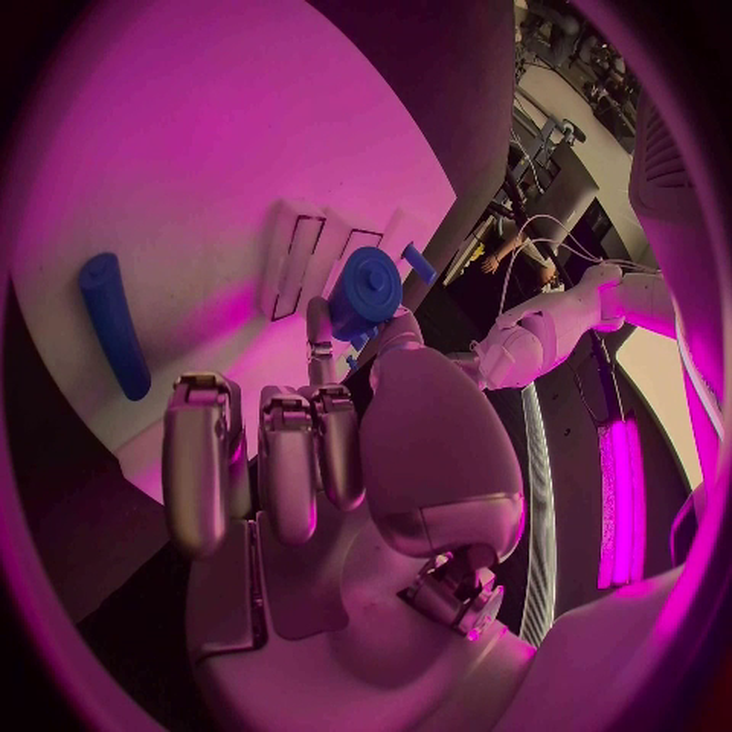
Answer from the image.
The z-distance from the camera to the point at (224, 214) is 6.2 centimeters.
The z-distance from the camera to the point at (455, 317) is 213.0 centimeters.
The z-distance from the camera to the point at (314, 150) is 7.2 centimeters.
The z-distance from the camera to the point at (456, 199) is 25.7 centimeters.
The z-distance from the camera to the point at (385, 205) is 14.3 centimeters.
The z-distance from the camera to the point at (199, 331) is 8.6 centimeters.
